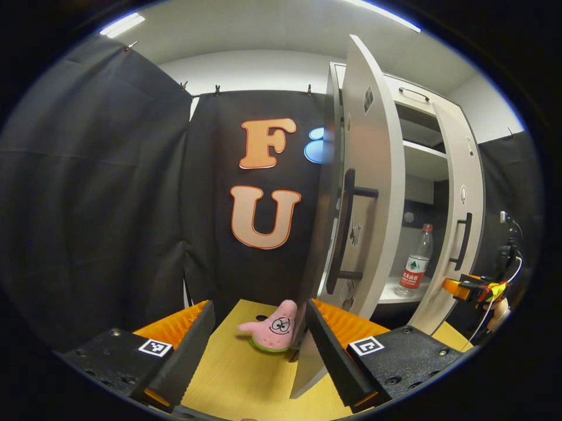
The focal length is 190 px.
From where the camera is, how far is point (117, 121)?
43.1cm

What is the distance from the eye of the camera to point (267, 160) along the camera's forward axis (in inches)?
34.24

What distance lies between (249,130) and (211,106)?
356 mm

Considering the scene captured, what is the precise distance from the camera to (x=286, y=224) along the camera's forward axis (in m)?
0.85

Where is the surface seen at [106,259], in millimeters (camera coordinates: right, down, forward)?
(-610, 200, 424)

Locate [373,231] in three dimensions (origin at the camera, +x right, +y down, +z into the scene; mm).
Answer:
(99, 25, 180)

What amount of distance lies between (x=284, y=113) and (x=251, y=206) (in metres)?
0.61

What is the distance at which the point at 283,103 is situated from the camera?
918 mm

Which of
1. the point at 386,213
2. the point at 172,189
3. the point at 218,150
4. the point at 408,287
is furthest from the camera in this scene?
the point at 218,150

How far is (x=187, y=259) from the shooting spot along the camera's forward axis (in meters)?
0.81

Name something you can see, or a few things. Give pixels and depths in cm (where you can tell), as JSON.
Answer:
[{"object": "clear bottle", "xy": [416, 263]}, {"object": "pink star plush", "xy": [271, 332], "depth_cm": 45.9}, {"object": "wooden table", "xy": [239, 380]}]

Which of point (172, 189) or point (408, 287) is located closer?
point (408, 287)

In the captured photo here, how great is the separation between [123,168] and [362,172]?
2.484 ft

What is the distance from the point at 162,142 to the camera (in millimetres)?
690

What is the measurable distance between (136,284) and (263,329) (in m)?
0.55

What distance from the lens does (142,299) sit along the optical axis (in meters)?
0.56

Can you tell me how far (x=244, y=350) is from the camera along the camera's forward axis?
446 mm
